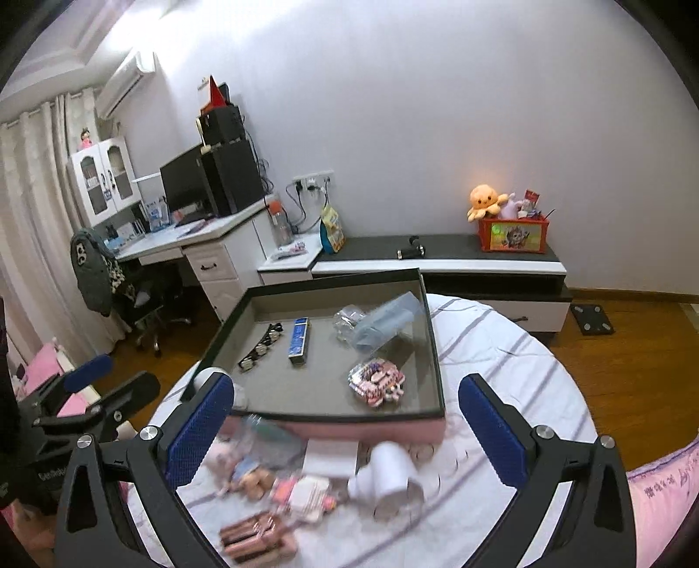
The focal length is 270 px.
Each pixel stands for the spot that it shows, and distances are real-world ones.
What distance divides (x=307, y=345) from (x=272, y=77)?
4.780 feet

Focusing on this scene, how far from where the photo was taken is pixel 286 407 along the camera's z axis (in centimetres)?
28.7

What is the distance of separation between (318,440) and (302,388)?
85 mm

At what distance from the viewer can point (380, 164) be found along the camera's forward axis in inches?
47.60

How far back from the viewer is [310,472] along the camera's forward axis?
20.5cm

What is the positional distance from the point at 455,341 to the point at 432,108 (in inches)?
45.91

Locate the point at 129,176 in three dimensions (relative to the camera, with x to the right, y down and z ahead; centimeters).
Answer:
(-190.5, -109.6, 162.9)

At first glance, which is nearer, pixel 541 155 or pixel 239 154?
pixel 541 155

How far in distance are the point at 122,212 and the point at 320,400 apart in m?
2.618

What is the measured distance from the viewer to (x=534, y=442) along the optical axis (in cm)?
5.8

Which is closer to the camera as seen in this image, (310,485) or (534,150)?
(310,485)

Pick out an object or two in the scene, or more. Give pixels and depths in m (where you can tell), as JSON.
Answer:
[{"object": "round white striped tabletop", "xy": [516, 363], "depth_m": 0.263}, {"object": "clear plastic case", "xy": [385, 326]}, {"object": "copper-coloured ribbed pack", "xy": [258, 540]}, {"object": "slim blue rectangular box", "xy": [299, 340], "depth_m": 0.358}, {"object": "small clear glass bottle", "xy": [347, 321]}, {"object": "white cylinder", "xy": [391, 481], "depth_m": 0.164}]

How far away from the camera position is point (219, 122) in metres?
1.012

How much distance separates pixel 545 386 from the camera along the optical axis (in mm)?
226

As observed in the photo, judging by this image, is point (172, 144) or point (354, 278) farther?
point (172, 144)

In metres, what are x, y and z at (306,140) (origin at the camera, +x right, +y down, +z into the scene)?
(-0.198, -0.838, 1.229)

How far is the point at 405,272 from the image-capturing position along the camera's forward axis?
1.254 ft

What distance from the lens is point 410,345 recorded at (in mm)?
324
